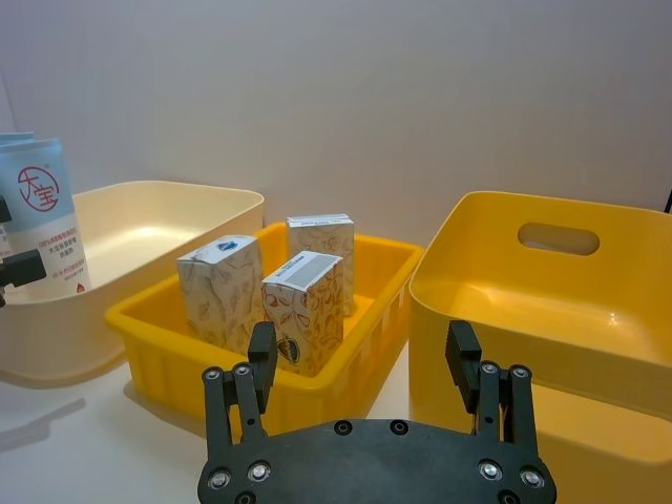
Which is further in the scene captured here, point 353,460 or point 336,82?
point 336,82

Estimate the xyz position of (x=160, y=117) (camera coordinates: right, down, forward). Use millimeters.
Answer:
(-261, -198, 602)

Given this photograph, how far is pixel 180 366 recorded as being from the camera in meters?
0.27

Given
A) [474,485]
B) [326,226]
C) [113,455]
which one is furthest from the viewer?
[326,226]

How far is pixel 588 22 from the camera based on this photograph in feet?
1.23

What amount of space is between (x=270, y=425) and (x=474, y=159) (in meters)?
0.35

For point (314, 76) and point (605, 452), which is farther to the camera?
point (314, 76)

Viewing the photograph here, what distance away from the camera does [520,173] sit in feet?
1.44

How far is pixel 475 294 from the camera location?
472 mm

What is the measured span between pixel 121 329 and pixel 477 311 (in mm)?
341

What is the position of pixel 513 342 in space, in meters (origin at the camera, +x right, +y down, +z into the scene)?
(0.084, 0.043, 0.196)

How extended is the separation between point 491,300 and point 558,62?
0.25 meters

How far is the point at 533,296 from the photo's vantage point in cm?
46.1

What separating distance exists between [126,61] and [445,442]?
67.0cm

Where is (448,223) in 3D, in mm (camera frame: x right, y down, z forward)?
(99, -26, 368)

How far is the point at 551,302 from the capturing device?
45.2 centimetres

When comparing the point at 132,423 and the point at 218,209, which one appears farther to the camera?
the point at 218,209

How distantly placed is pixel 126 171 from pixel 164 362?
501mm

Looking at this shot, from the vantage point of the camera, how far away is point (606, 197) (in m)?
0.42

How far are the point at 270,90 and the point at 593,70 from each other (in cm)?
35.4

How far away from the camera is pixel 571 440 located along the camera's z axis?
0.20 metres

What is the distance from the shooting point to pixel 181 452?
0.27 meters

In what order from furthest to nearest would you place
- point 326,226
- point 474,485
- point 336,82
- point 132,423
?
point 336,82 → point 326,226 → point 132,423 → point 474,485
